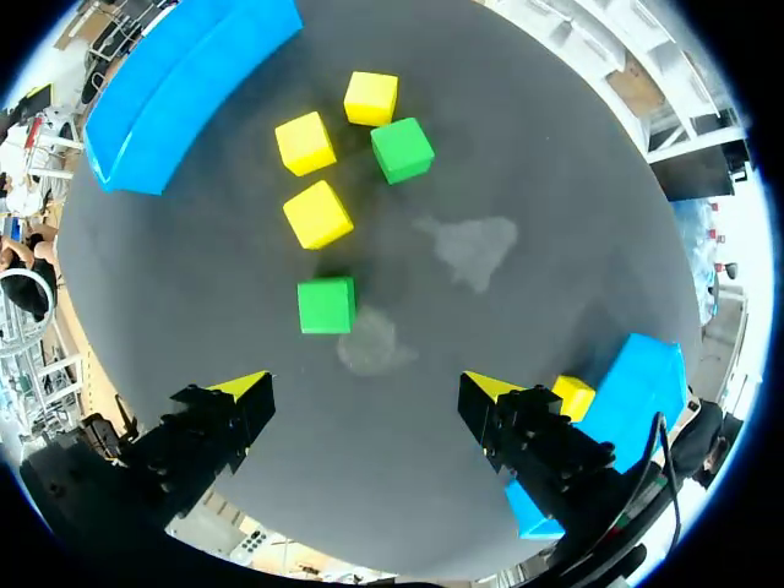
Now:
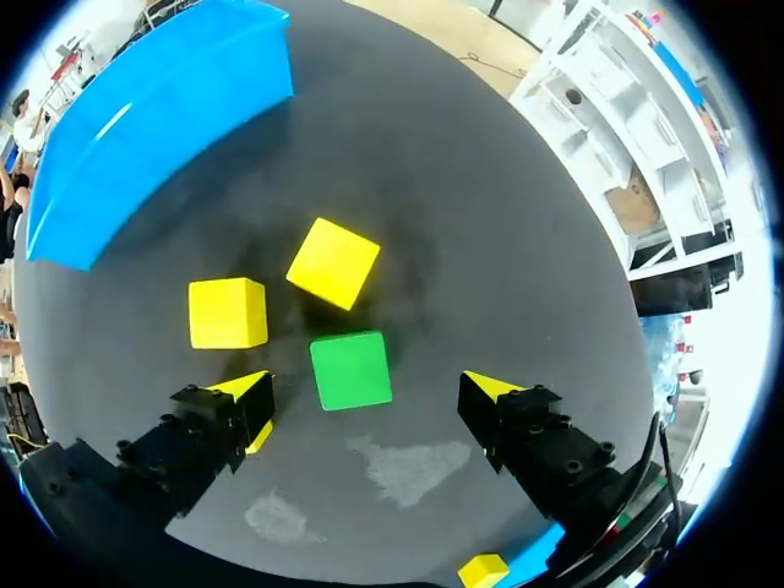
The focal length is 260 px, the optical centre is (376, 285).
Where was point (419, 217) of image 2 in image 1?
[417, 70]
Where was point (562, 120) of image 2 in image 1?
[543, 14]
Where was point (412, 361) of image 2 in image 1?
[442, 151]
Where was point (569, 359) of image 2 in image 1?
[571, 155]
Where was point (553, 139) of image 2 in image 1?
[539, 33]
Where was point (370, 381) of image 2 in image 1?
[413, 145]
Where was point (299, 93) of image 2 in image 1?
[304, 27]
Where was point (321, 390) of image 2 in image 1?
[381, 158]
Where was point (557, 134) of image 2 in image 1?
[542, 27]
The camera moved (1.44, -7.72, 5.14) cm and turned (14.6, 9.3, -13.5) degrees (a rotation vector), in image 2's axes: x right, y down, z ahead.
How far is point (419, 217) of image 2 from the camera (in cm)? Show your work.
In image 1: (417, 70)
Lens distortion: too large to triangulate
Depth ≈ 13.6 cm
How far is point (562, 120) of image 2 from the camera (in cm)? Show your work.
In image 1: (543, 14)
Lens distortion: too large to triangulate
Depth ≈ 76.6 cm
